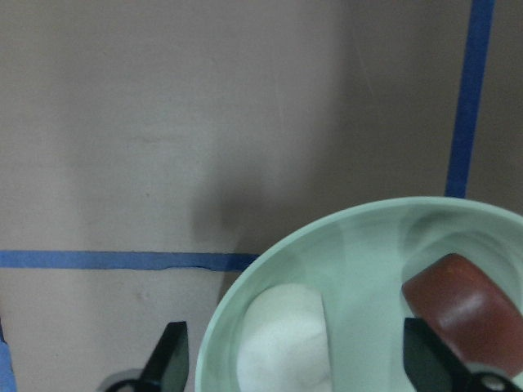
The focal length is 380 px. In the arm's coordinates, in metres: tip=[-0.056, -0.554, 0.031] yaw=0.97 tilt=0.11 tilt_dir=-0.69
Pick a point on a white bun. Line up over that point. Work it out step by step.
White bun: at (282, 343)
Spot straight below the gripper: (293, 333)
Offset right in the picture ≈ -0.005 m
Offset up in the picture ≈ -0.002 m
Picture right, in the arm's axes = (cos(yaw), sin(yaw)) = (cos(0.97), sin(0.97)) = (0.565, 0.825)
Picture up, in the arm's axes = (-sin(yaw), cos(yaw)) = (-0.825, 0.565)
Move = offset right × picture right + offset up × picture up = -0.005 × (0.565, 0.825) + (-0.002) × (-0.825, 0.565) = (-0.001, -0.005) m
Target = tip + move = (-0.056, -0.554) + (-0.001, -0.005) = (-0.057, -0.559) m
Length of the move = √((-0.001)² + (-0.005)²) = 0.005 m
Already lined up (within 0.02 m)? 0.005 < 0.02, so yes
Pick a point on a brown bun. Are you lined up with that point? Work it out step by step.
Brown bun: at (462, 306)
Spot straight below the gripper: (293, 333)
Offset right in the picture ≈ 0.071 m
Offset up in the picture ≈ 0.009 m
Picture right, in the arm's axes = (cos(yaw), sin(yaw)) = (cos(0.97), sin(0.97)) = (0.565, 0.825)
Picture up, in the arm's axes = (-sin(yaw), cos(yaw)) = (-0.825, 0.565)
Move = offset right × picture right + offset up × picture up = 0.071 × (0.565, 0.825) + 0.009 × (-0.825, 0.565) = (0.033, 0.064) m
Target = tip + move = (-0.056, -0.554) + (0.033, 0.064) = (-0.023, -0.490) m
Length of the move = √(0.033² + 0.064²) = 0.072 m
Lined up (within 0.02 m)? 0.072 ≥ 0.02, so no
